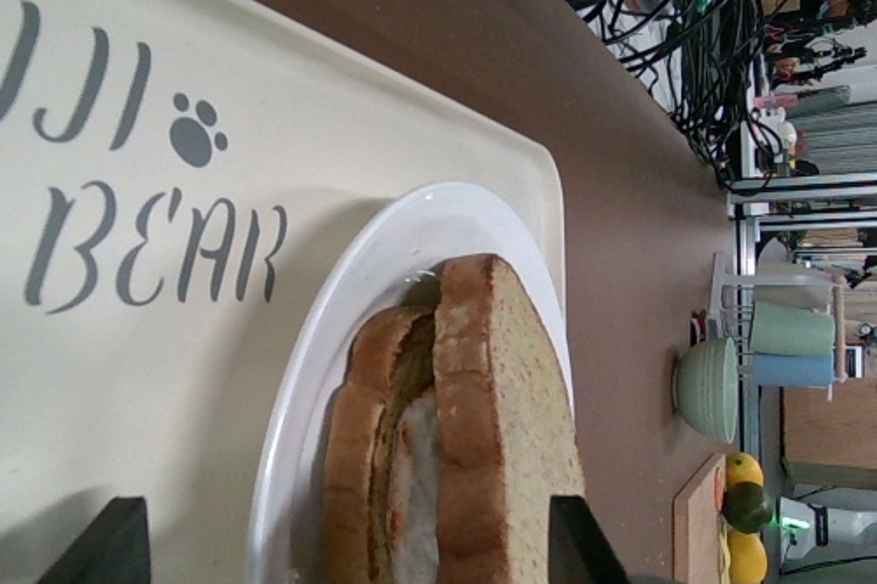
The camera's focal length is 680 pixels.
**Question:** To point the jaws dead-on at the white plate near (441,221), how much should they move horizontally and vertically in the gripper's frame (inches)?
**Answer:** Go 1.1 in right and 2.6 in up.

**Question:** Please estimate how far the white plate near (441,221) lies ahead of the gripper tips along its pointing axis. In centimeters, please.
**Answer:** 8.3 cm along the approach axis.

